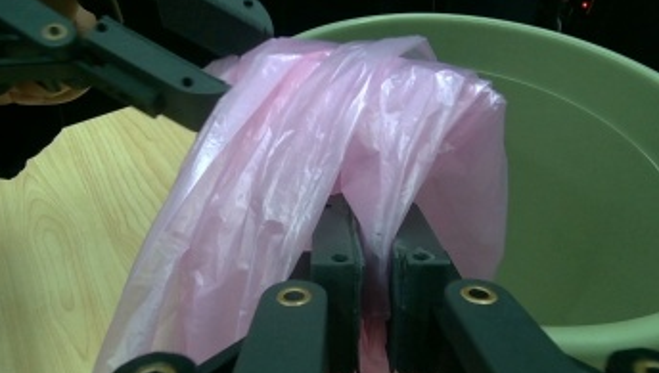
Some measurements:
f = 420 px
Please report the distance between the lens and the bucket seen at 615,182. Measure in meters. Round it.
0.22

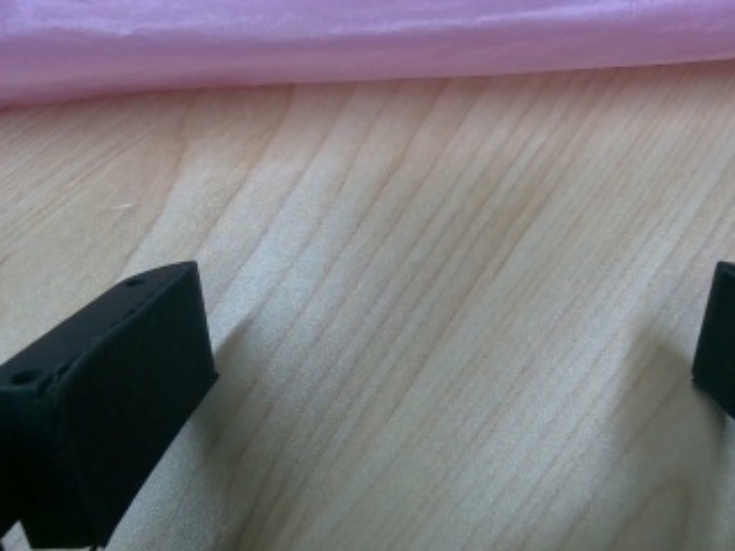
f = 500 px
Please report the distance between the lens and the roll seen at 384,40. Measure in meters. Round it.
0.12

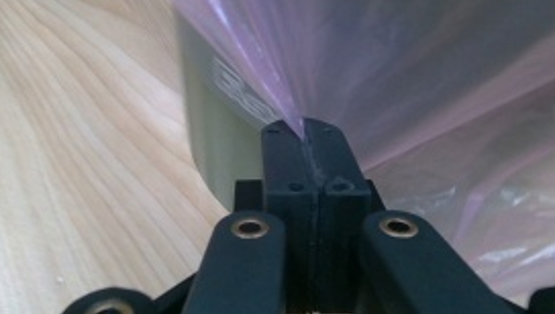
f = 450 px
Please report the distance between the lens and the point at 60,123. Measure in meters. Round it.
0.21

